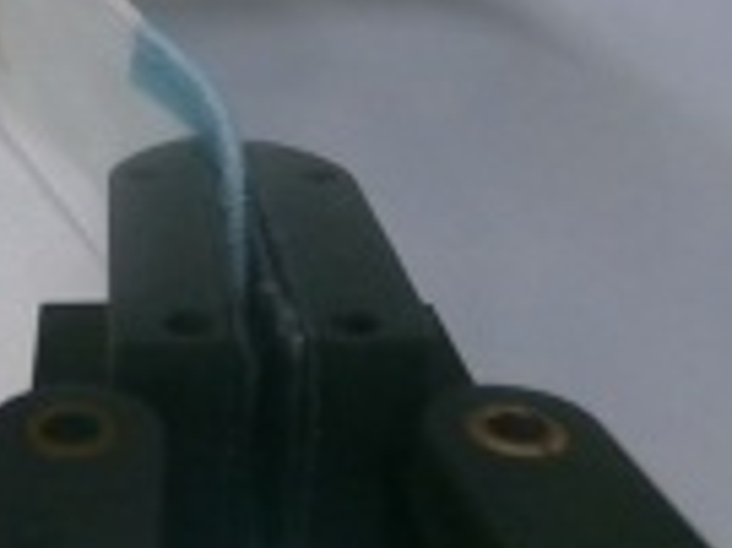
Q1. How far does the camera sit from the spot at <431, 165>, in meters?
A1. 0.205 m.

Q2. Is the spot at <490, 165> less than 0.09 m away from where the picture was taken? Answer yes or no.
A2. No.

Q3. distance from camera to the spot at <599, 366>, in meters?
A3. 0.193 m.

